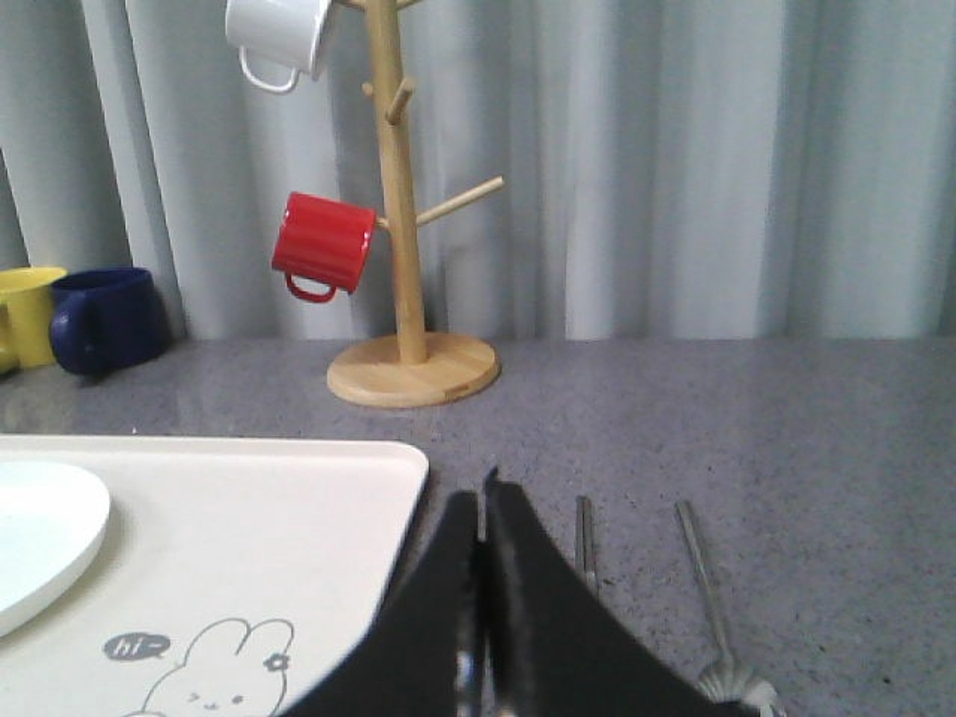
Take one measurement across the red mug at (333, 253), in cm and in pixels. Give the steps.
Physical size ≈ 6.6 cm
Opposite edges: (278, 239), (365, 261)
Size in the image = √((365 − 278)² + (261 − 239)²) = 90 px
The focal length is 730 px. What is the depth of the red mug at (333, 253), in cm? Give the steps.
Distance = focal length × physical size / size in the image = 730 × 6.6 / 90 = 53.5 cm
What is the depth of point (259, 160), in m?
0.698
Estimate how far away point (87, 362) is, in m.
0.652
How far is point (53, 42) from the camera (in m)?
0.683
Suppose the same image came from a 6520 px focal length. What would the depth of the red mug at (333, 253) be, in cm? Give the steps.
Distance = focal length × physical size / size in the image = 6520 × 6.6 / 90 = 478.1 cm
